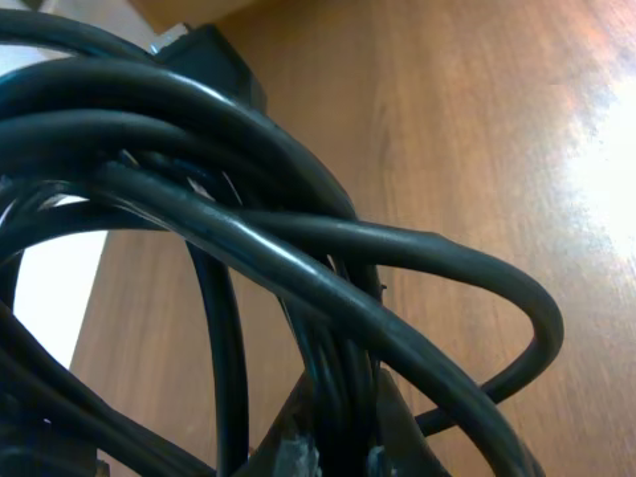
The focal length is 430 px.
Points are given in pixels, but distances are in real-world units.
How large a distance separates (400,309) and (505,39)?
0.338 m

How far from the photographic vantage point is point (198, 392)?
0.434 meters

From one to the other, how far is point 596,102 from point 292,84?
0.386 m

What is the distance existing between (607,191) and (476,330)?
163 mm

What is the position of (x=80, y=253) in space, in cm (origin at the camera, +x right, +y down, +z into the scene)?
(-31.0, 2.0, 59.0)

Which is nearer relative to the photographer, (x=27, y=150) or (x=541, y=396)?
(x=27, y=150)

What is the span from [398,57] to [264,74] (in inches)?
8.45

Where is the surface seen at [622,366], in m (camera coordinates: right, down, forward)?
(0.213, 0.090, 0.281)

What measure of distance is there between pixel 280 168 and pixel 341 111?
1.578 ft

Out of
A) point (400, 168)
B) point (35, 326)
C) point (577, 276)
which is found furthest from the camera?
point (35, 326)

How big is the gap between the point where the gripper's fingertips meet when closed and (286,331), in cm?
33.2

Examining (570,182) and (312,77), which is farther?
(312,77)

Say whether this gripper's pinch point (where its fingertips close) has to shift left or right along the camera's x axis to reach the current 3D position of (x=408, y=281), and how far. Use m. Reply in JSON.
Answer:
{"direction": "right", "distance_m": 0.075}

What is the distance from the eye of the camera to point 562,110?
397 mm

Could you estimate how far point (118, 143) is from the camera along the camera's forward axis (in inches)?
3.08

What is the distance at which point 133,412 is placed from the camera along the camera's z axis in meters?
0.460

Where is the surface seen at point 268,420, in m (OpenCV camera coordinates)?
(-0.043, 0.162, 0.385)

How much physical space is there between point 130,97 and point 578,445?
32.8cm

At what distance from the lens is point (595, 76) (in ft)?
1.309

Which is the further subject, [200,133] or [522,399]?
[522,399]

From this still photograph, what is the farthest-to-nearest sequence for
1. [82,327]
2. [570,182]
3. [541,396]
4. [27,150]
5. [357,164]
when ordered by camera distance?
[82,327] → [357,164] → [570,182] → [541,396] → [27,150]

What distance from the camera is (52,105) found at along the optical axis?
8.0 cm

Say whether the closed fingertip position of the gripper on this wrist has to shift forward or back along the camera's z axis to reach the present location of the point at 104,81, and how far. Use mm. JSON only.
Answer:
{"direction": "back", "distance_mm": 17}

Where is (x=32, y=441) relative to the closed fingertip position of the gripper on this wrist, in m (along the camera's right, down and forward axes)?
(-0.076, 0.015, 0.014)

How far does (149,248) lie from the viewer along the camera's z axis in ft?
1.893

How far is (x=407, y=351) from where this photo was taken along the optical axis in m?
0.071

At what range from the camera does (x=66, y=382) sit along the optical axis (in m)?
0.112
